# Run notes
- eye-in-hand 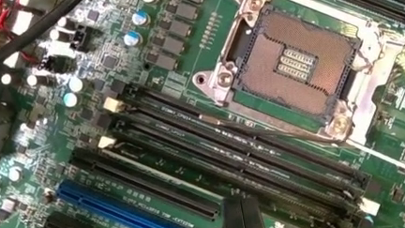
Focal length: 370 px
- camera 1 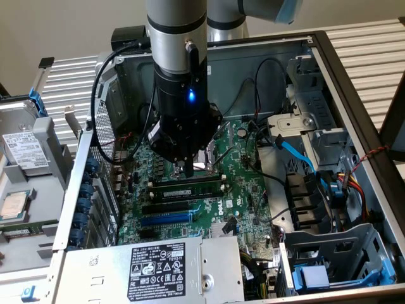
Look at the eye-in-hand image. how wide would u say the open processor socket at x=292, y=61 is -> 8.5 cm
